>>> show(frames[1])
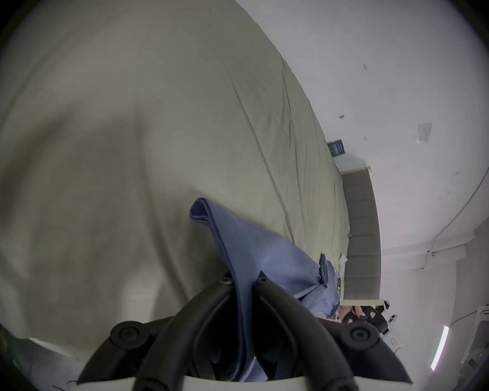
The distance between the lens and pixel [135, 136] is 10 centimetres.
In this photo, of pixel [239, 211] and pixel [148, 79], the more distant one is pixel [239, 211].
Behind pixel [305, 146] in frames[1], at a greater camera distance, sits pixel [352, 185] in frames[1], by 76 centimetres.
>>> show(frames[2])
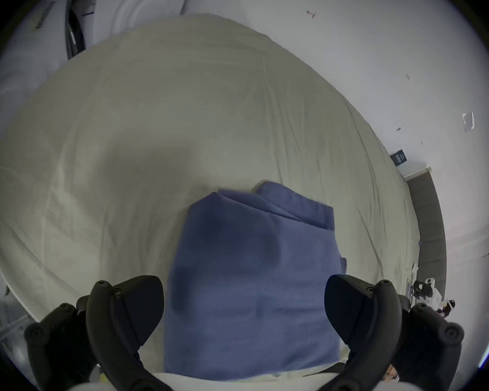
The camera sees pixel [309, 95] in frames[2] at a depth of 36 centimetres.
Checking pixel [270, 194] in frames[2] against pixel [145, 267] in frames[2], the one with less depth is pixel [145, 267] in frames[2].
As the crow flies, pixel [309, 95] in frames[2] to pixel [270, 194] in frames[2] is 36 centimetres.
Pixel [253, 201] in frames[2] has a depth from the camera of 18 centimetres.
